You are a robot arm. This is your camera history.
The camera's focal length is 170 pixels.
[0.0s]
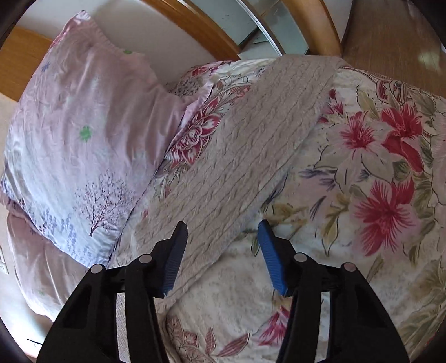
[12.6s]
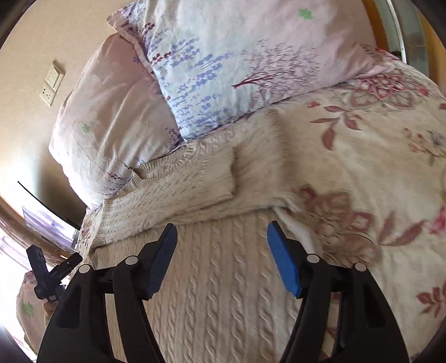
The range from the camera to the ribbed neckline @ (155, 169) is 0.36 m.
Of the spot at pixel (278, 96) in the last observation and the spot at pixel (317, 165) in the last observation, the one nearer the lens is the spot at pixel (317, 165) in the last observation.
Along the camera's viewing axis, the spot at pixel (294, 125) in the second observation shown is 0.22 m out.
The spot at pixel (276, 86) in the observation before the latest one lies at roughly 0.14 m from the camera.
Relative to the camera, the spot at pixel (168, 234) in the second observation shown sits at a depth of 0.10 m.
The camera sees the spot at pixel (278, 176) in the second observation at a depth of 0.17 m.
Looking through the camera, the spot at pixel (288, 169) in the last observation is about 0.17 m away.
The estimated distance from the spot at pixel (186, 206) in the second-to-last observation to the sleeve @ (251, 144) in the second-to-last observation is 0.09 m.
